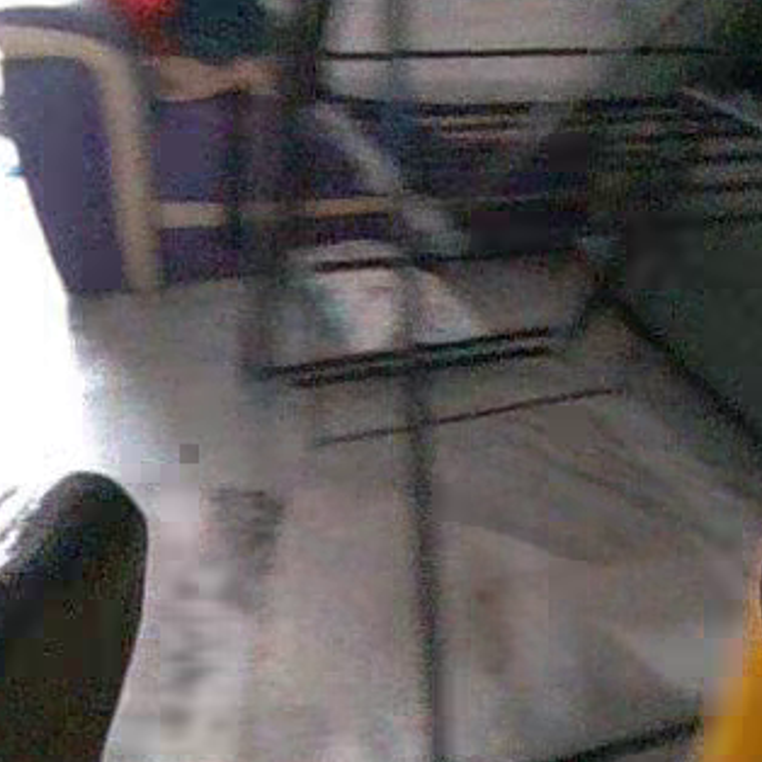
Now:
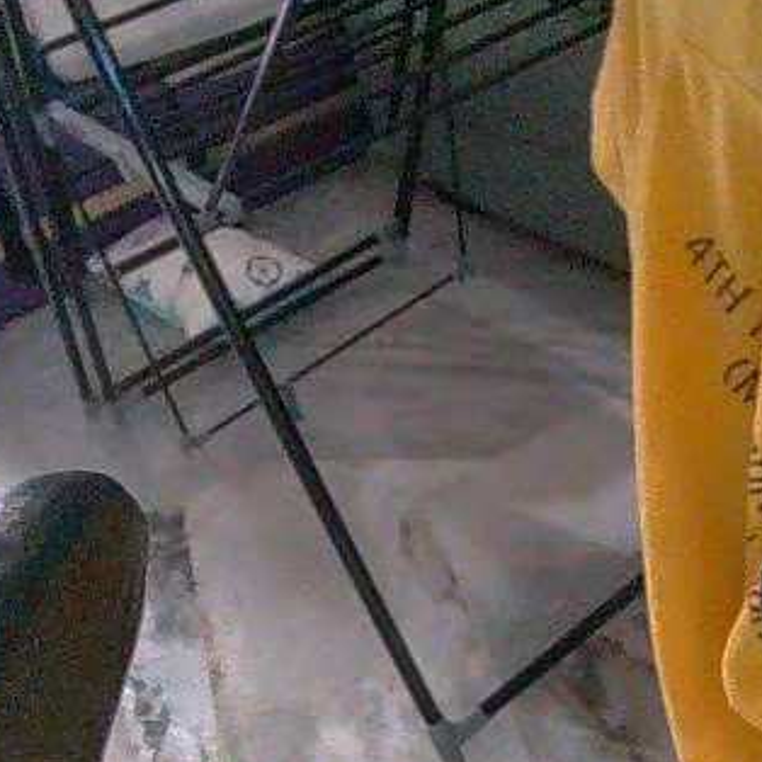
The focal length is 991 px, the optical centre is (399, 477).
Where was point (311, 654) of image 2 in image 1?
[351, 670]
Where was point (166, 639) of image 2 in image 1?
[227, 606]
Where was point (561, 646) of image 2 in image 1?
[587, 757]
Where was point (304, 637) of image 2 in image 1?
[351, 652]
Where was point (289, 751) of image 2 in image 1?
[298, 747]
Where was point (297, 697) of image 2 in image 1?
[323, 703]
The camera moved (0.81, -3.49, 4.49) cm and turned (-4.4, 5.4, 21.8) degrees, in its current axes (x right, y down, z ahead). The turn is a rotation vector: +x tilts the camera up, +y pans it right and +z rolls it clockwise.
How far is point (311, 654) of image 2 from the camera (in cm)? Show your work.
Match in image 1: (351, 670)
Lens distortion: small
With the camera's turn undone = (351, 670) rotated by (4.4, -5.4, -21.8) degrees = (321, 616)
Shift in y = 616 − 654 = -38 px
Pixels from centre = 616 − 477 = 139 px
Depth = (focal length × move down − pixels from centre × move ahead) / shift = (991 × (-3.49) − 139 × 4.49) / (-38) = (-3458.59 − 624.11) / (-38) = -4082.7 / (-38) = 107.4 cm
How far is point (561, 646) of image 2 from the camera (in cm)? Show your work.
Match in image 1: (587, 757)
Lens distortion: small
With the camera's turn undone = (587, 757) rotated by (4.4, -5.4, -21.8) degrees = (565, 605)
Shift in y = 605 − 646 = -41 px
Pixels from centre = 605 − 477 = 128 px
Depth = (focal length × move down − pixels from centre × move ahead) / shift = (991 × (-3.49) − 128 × 4.49) / (-41) = (-3458.59 − 574.72) / (-41) = -4033.31 / (-41) = 98.4 cm
